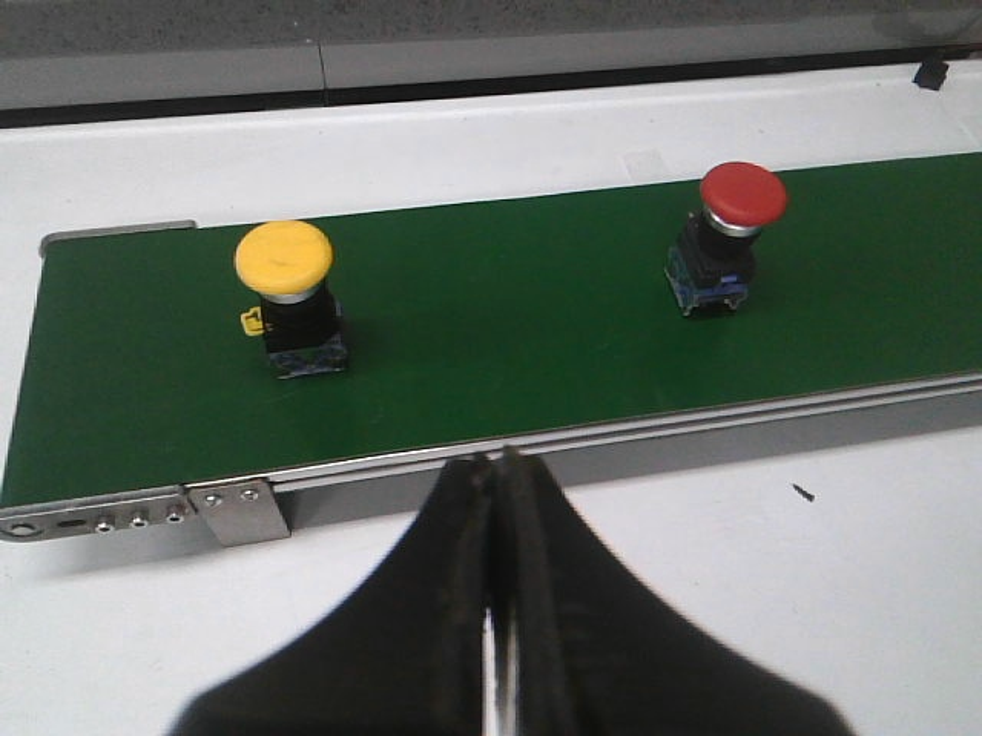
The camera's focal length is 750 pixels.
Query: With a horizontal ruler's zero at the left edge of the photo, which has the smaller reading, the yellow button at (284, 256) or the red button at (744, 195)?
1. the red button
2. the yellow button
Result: 2. the yellow button
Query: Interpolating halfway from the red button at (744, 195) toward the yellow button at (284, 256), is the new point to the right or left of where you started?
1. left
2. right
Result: 1. left
